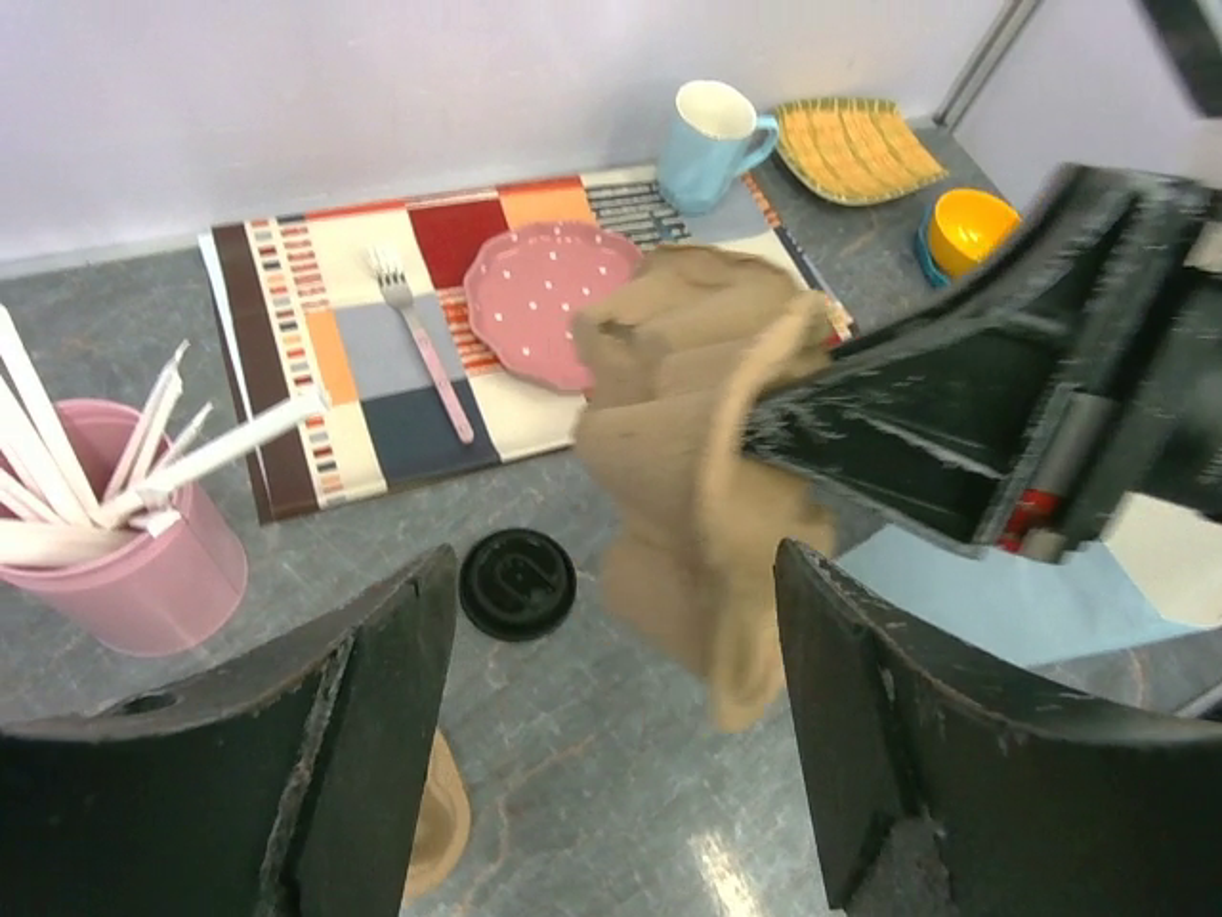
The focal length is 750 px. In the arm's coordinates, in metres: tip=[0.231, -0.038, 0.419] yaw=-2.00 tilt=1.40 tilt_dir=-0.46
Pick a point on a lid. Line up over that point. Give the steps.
Lid: pixel (520, 577)
Going straight down, the gripper lands at: (513, 787)
Offset right in the picture ≈ -0.005 m
Offset up in the picture ≈ 0.144 m
Picture right, in the arm's axes = (cos(yaw), sin(yaw)) = (cos(-2.00), sin(-2.00)) = (-0.416, -0.909)
Picture up, in the arm's axes = (-sin(yaw), cos(yaw)) = (0.909, -0.416)
Move = offset right × picture right + offset up × picture up = -0.005 × (-0.416, -0.909) + 0.144 × (0.909, -0.416) = (0.133, -0.055) m
Goal = tip + move = (0.231, -0.038) + (0.133, -0.055) = (0.364, -0.093) m
Distance to move = √(0.133² + (-0.055)²) = 0.144 m
Lined up before the move (within 0.02 m)? 0.144 ≥ 0.02, so no
